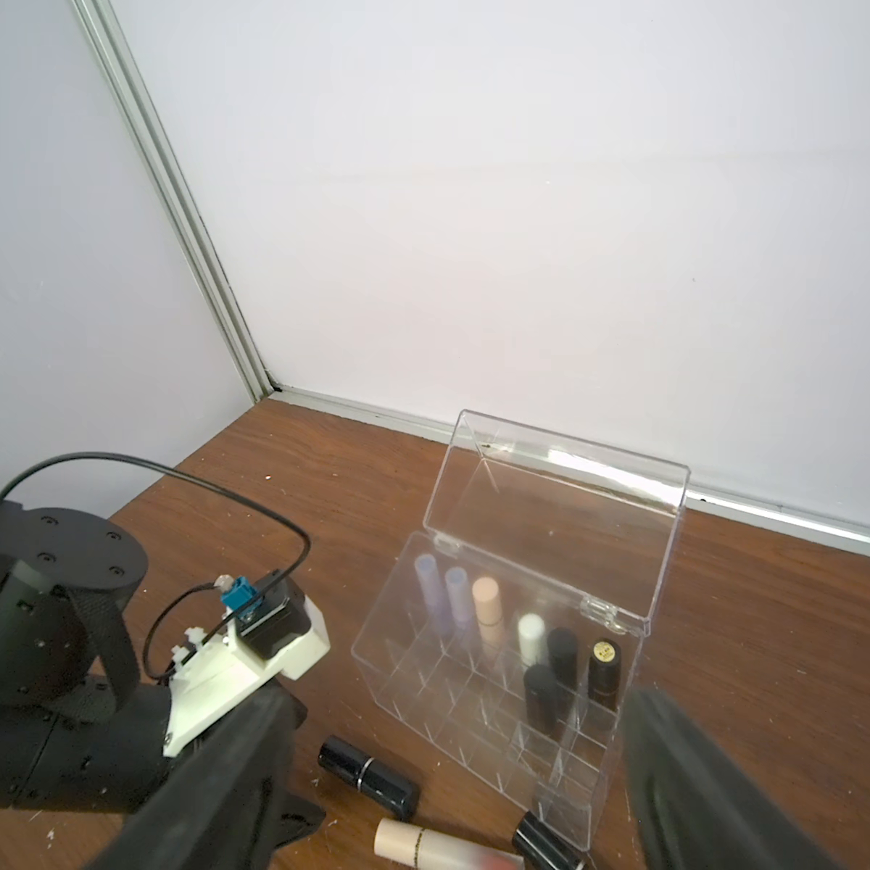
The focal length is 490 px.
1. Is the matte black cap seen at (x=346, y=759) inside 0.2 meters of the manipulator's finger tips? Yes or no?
no
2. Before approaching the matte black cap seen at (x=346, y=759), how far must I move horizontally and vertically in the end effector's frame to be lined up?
left by 0.064 meters, down by 0.266 meters
